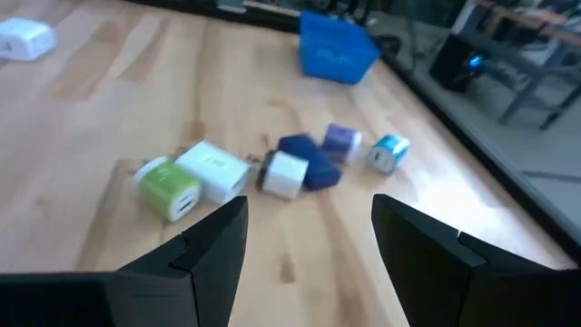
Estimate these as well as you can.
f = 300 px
(1) After turning this image a quarter turn counterclockwise, is the navy block at (297, 144) above or below the small white cube at (27, 35)?
Solution: above
(2) Working left-to-right across the frame, which of the small white cube at (27, 35) and the navy block at (297, 144) gets handled last, the navy block at (297, 144) or the small white cube at (27, 35)?
Solution: the navy block
(3) Sorting the small white cube at (27, 35) and the navy block at (297, 144) by pixel row counted from the top, smallest first, which ends up first in the list: the navy block at (297, 144) or the small white cube at (27, 35)?
Solution: the small white cube
